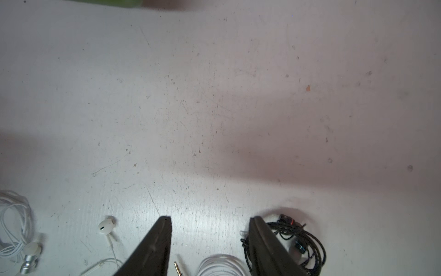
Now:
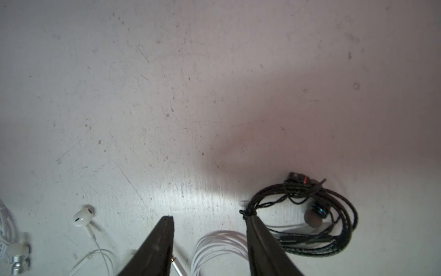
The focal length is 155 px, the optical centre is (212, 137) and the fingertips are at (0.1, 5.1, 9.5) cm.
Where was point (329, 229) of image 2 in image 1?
[306, 263]
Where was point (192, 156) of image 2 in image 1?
[209, 189]
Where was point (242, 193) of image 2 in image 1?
[243, 225]
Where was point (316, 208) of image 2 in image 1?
[298, 245]
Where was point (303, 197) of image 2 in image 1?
[289, 234]
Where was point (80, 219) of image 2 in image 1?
[103, 228]
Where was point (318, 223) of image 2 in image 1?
[299, 257]
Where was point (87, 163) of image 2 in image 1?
[120, 180]
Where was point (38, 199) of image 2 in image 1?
[64, 204]
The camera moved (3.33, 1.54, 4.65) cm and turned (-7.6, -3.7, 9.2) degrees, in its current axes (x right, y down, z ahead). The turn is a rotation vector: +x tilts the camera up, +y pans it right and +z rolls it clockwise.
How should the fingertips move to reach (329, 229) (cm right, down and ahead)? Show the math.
Match in image 1: (306, 263)
Lens distortion: small
With the camera's turn undone = (306, 263) rotated by (7.6, 3.7, -9.2) degrees = (328, 221)
Shift in y = 221 - 229 = -8 px, too small to triangulate
Depth: about 12.1 cm
Right of the camera: about 9.2 cm
Down from the camera: about 6.7 cm
From the fingertips = (right, down, depth) - fingertips = (9.2, 6.7, 12.1) - (0.1, 5.1, 9.5) = (9.1, 1.6, 2.6) cm
If I closed now, would that point be between the fingertips? no
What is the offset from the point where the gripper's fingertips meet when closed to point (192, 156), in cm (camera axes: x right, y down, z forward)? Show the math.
Match in image 1: (209, 189)
Lens distortion: small
With the camera's turn undone = (209, 189) rotated by (7.6, 3.7, -9.2) degrees = (225, 166)
Shift in x = 225 - 192 = 33 px
Pixels from centre = 225 - 212 = 13 px
Depth = (focal length * move right - pixels from centre * move ahead) / shift = (155 * 3.33 - 13 * 4.65) / 33 = (516.15 - 60.45) / 33 = 455.7 / 33 = 13.8 cm
Right of the camera: about -1.8 cm
Down from the camera: about 1.5 cm
From the fingertips = (right, down, depth) - fingertips = (-1.8, 1.5, 13.8) - (0.1, 5.1, 9.5) = (-1.9, -3.6, 4.3) cm
If I closed now, would that point be between the fingertips? no
